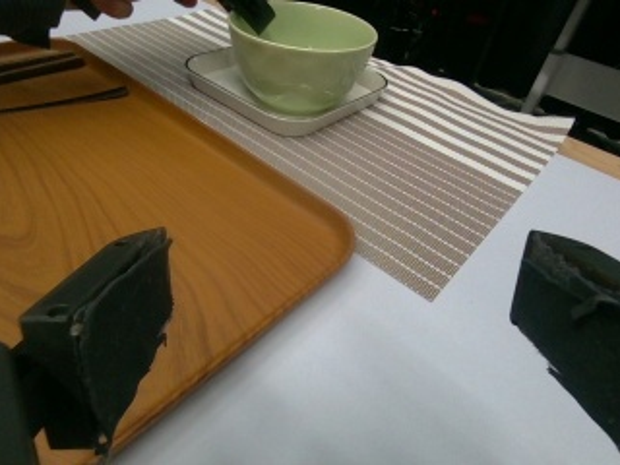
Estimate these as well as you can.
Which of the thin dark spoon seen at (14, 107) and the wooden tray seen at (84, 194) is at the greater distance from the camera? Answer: the thin dark spoon
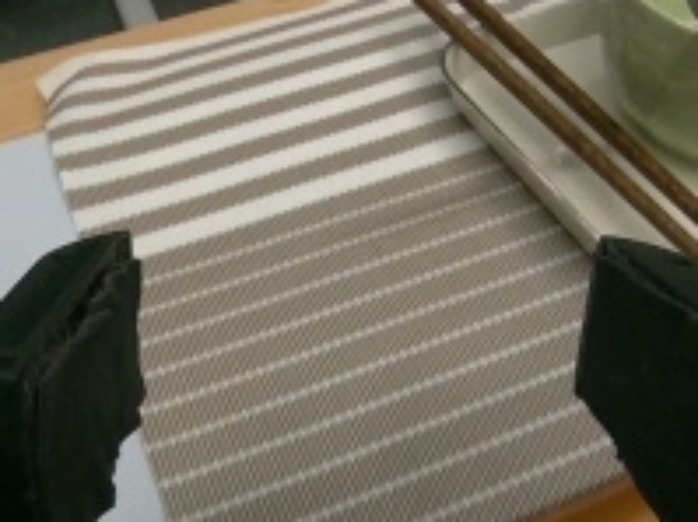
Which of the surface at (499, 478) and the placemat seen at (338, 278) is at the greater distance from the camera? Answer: the placemat seen at (338, 278)
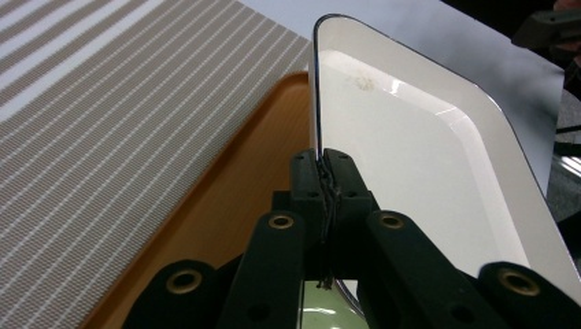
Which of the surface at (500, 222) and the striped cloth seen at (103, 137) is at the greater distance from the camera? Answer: the striped cloth seen at (103, 137)
